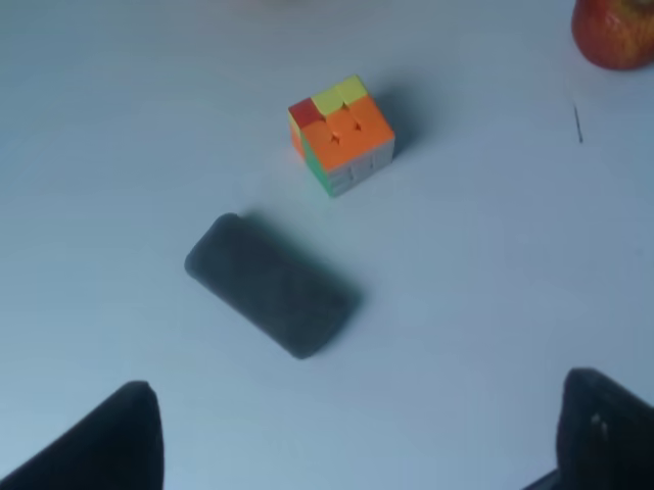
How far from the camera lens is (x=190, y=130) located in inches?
18.84

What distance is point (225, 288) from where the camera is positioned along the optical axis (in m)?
0.425

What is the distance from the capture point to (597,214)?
45.7cm

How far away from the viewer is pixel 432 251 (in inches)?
17.81

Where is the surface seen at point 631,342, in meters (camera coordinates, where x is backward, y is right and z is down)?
(-0.436, 0.208, 0.065)

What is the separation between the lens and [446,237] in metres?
0.454

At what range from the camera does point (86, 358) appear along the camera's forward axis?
441mm

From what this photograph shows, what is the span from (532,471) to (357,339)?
0.477ft

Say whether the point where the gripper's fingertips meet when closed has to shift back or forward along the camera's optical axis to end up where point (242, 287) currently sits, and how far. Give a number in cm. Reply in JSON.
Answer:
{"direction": "forward", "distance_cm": 30.1}

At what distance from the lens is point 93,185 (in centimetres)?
47.0

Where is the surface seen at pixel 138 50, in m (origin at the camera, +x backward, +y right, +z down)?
(-0.494, -0.154, -0.157)

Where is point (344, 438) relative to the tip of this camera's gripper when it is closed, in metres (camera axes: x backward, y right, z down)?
(-0.300, 0.005, 0.099)

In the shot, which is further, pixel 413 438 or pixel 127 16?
pixel 127 16

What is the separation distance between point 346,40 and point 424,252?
181mm

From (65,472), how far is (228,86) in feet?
1.411

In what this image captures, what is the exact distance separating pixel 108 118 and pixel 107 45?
6.3 cm

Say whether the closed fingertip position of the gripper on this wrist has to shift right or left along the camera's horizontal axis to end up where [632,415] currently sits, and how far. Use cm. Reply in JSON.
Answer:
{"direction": "right", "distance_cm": 4.4}

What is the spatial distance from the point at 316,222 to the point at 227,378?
0.423 ft

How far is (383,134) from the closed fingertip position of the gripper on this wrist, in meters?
0.309

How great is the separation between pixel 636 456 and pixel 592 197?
0.400 m

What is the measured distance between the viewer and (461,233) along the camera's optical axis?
455 mm

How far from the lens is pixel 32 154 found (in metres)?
0.476

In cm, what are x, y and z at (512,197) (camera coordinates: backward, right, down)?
(-46.0, 13.3, -3.8)

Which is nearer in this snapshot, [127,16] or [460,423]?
[460,423]
